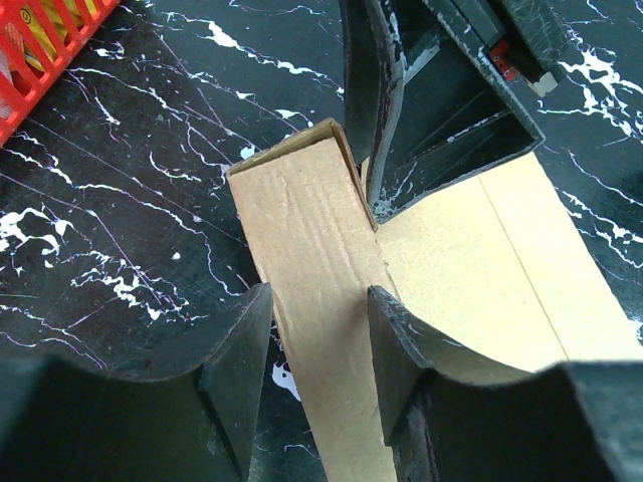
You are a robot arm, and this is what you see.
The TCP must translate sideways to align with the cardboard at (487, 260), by 11.0 centimetres right.
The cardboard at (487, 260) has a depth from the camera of 25.7 centimetres.
